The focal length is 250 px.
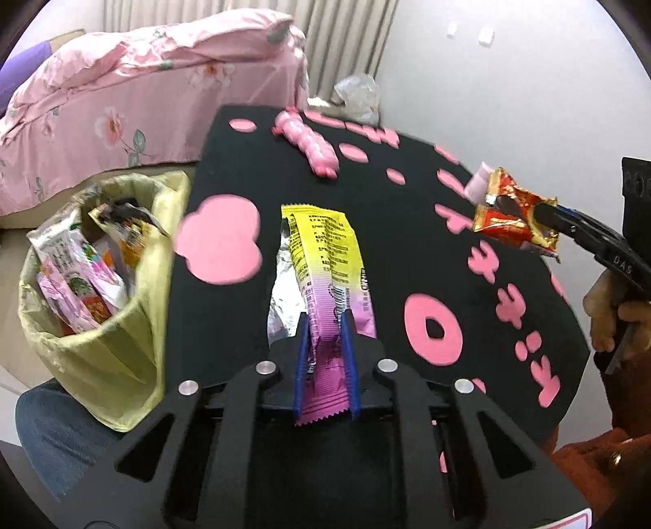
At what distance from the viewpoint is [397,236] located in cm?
23.1

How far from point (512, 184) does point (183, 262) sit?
0.255 m

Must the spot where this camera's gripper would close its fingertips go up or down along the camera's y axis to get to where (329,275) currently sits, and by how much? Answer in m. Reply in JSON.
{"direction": "up", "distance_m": 0.027}

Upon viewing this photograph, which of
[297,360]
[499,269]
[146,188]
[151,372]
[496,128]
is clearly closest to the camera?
[297,360]

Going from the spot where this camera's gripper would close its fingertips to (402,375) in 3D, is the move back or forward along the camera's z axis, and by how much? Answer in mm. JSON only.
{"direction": "back", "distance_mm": 58}

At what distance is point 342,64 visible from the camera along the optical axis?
1715 mm

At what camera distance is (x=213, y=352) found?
0.395 feet

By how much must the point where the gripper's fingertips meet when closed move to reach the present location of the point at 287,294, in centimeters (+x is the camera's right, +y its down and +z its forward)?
(-1.9, -1.6, 0.3)

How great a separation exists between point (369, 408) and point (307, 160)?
272mm

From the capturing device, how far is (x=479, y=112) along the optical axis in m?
0.742

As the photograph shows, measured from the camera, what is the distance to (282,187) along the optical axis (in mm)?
233

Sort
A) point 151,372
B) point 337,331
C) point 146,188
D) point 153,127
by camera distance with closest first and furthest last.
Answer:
point 337,331, point 151,372, point 146,188, point 153,127

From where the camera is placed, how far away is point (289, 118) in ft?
0.969

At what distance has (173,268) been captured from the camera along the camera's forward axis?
14.6cm

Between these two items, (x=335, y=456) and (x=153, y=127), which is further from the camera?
(x=153, y=127)

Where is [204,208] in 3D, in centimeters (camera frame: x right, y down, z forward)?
(-9.7, -4.3, 18.8)

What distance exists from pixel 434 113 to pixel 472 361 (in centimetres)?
132.4

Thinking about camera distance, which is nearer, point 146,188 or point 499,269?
point 146,188

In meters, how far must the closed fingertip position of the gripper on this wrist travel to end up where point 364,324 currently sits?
0.026

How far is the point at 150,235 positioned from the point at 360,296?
17.2 centimetres

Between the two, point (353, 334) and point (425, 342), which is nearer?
point (353, 334)

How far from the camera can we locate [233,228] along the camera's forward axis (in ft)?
0.596

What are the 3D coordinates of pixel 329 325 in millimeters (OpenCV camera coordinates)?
(3, 32, 118)

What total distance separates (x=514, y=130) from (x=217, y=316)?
97.3cm

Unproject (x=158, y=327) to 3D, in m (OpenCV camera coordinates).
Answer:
(-0.117, 0.048, 0.146)

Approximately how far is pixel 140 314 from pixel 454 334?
238 millimetres

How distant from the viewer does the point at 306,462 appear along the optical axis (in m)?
0.094
